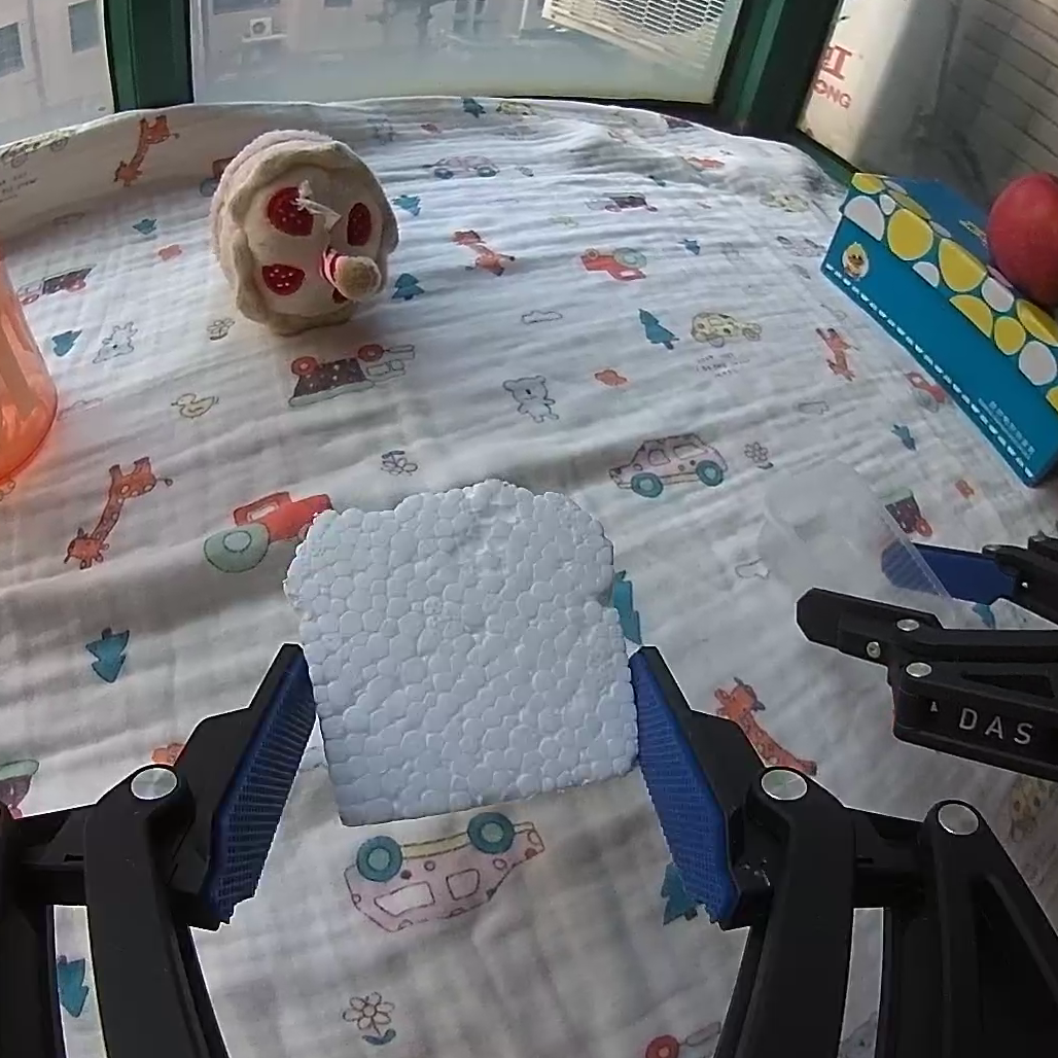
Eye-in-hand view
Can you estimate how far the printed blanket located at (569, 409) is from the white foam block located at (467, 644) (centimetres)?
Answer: 17.0 centimetres
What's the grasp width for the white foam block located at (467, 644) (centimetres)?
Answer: 5.7 centimetres
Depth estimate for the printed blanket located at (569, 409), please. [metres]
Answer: 0.264 metres
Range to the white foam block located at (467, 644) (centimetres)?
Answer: 11.1 centimetres
